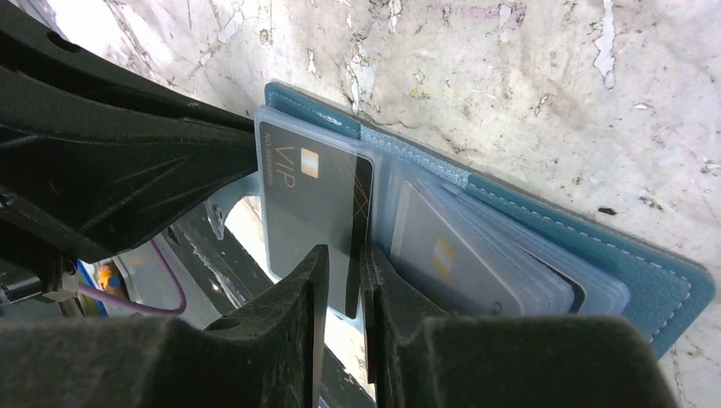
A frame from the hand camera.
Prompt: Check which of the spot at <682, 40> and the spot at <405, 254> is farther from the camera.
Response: the spot at <405, 254>

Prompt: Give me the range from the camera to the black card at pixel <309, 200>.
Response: 5.9 inches

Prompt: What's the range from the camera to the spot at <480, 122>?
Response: 4.0 inches

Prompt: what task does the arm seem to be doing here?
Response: Handling a card in a card holder

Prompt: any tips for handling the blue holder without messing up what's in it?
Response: Hold it gently by its stitched outer edge and keep it level so nothing slides out of the clear sleeves.

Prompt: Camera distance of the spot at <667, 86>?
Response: 2.8 inches

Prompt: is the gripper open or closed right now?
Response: The gripper looks open, with its black fingers spread apart.

